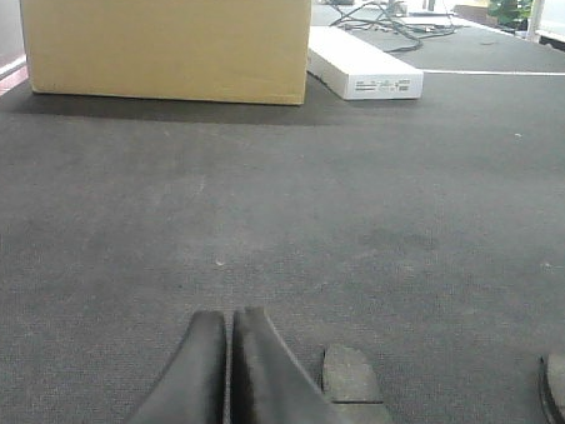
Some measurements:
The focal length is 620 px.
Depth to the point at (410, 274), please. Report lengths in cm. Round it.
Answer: ~51 centimeters.
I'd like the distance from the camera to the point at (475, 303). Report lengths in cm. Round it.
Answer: ~48 centimeters.
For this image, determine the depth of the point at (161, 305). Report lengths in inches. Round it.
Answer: ~17 inches.
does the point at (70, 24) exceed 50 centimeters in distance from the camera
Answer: Yes.
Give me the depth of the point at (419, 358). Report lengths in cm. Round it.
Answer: ~41 centimeters.
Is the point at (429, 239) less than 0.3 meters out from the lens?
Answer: No.
